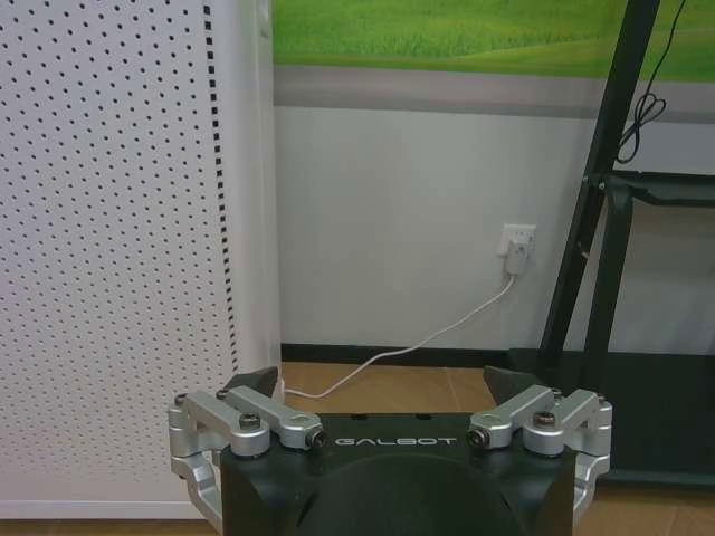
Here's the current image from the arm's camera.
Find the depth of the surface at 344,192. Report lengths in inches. 41.9 inches
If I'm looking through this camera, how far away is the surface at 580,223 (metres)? 0.976 metres
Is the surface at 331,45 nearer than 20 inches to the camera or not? no
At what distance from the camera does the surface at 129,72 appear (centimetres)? 45.9 centimetres
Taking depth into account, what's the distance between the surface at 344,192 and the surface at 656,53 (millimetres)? 742 millimetres
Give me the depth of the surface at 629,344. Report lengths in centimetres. 125.5 centimetres
